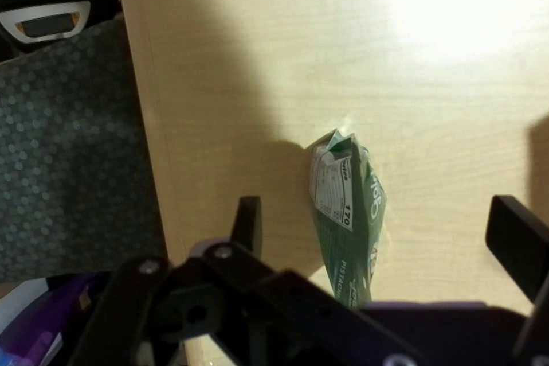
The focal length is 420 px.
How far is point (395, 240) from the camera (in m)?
0.412
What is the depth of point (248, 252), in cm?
11.6
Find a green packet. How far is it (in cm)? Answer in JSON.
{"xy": [345, 189], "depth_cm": 26.3}
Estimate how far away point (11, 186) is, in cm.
71.8
